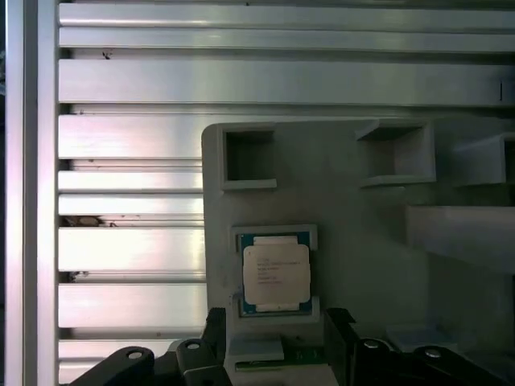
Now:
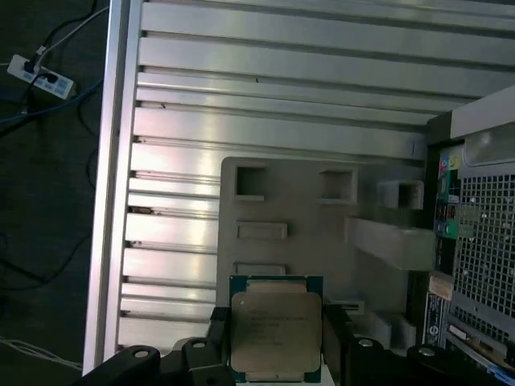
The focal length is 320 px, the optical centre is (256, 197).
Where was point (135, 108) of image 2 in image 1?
[59, 61]
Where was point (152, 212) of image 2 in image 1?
[101, 223]
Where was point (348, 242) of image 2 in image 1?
[417, 245]
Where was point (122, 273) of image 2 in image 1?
[58, 325]
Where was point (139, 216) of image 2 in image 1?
[80, 231]
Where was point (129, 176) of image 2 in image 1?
[58, 169]
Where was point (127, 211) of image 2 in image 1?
[59, 224]
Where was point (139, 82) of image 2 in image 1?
[62, 19]
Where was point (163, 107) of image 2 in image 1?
[107, 56]
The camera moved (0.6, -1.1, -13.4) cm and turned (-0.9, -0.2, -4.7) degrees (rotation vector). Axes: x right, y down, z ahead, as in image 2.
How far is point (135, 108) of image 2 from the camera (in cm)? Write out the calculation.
Same point in image 1: (59, 61)
Lens distortion: small
With the camera's turn undone = (59, 61) rotated by (0.9, 0.2, 4.7) degrees = (71, 40)
Disparity in y = 40 − 108 = -68 px
Pixels from centre = 40 − 197 = -157 px
Depth = (focal length × move down − pixels from centre × move ahead) / disparity = (320 × (-1.1) − (-157) × (-13.4)) / (-68) = (-352 − 2103.8) / (-68) = -2455.8 / (-68) = 36.1 cm
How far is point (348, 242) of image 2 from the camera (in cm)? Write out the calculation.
Same point in image 1: (417, 245)
Lens distortion: small
With the camera's turn undone = (417, 245) rotated by (0.9, 0.2, 4.7) degrees = (414, 253)
Disparity in x = 414 − 348 = 66 px
Pixels from centre = 414 − 256 = 158 px
Depth = (focal length × move right − pixels from centre × move ahead) / disparity = (320 × 0.6 − 158 × (-13.4)) / 66 = (192 − (-2117.2)) / 66 = 2309.2 / 66 = 35.0 cm
